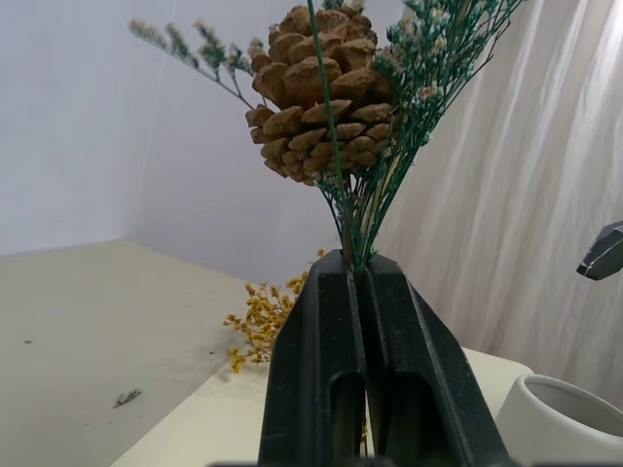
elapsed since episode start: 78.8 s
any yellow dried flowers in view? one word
Yes
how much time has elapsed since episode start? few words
78.8 s
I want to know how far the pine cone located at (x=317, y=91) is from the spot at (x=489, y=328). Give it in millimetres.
Close to 1069 mm.
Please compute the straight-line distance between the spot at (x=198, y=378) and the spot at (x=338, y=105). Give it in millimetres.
The distance is about 368 mm.
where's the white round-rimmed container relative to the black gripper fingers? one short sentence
It's to the right of the gripper fingers.
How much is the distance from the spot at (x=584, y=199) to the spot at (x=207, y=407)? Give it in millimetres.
approx 1035 mm
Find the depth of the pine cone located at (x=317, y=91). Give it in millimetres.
Looks like 89 mm.
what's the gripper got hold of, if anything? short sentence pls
It's holding the green stems of a dried bunch with a pine cone.
